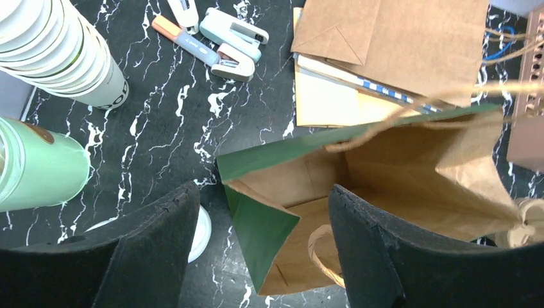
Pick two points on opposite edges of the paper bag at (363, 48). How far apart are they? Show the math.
Real span ≈ 32.6 cm
Opposite edges: (291, 48), (481, 48)
Span in pixels = 481 - 291 = 190 px
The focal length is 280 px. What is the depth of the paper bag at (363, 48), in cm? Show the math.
Depth = focal length · real span / span in pixels = 280 · 32.6 / 190 = 48.0 cm
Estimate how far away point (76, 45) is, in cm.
26.0
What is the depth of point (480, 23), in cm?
47.8
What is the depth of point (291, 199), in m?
0.43
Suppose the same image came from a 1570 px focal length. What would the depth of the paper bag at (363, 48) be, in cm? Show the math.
Depth = focal length · real span / span in pixels = 1570 · 32.6 / 190 = 269.4 cm
